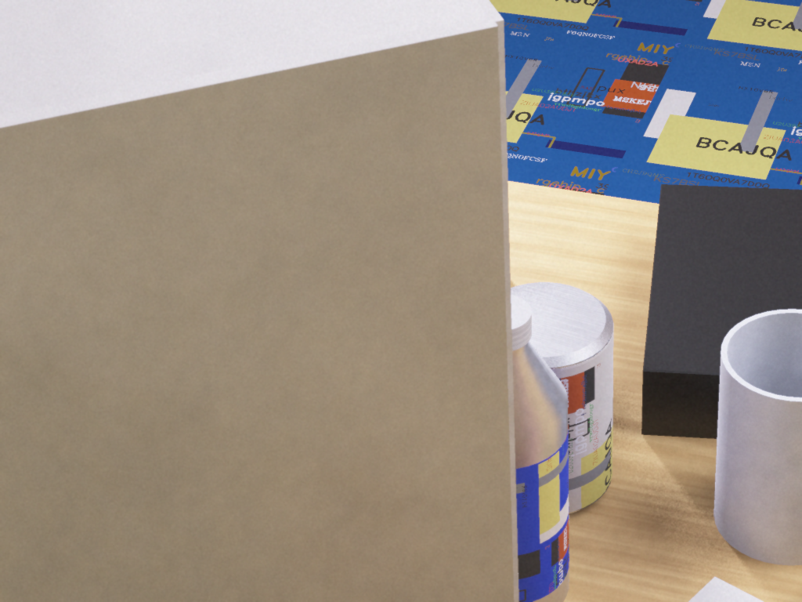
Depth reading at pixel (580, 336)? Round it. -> About 115 centimetres from the camera.
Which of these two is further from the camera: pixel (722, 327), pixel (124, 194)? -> Pixel (722, 327), it's more distant.
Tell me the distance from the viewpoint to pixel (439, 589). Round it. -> I'd say 88 centimetres.
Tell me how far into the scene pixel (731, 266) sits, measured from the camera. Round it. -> 130 centimetres, roughly.
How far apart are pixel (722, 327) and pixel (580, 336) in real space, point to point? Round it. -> Just about 14 centimetres.
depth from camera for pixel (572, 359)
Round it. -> Approximately 114 centimetres.
